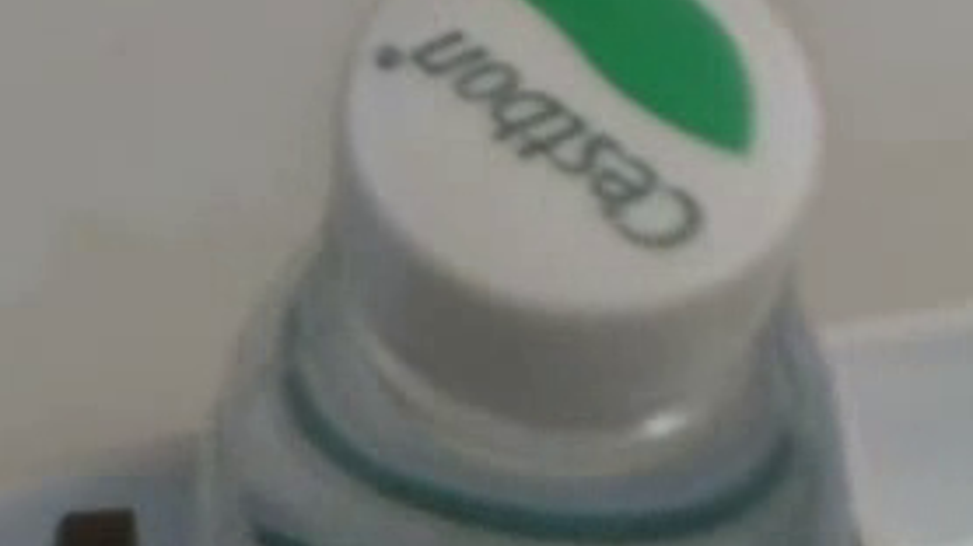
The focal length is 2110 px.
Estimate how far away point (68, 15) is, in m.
0.392
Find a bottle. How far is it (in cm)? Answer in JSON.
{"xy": [526, 495], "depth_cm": 15.7}
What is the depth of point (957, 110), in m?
0.372
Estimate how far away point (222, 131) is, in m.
0.377
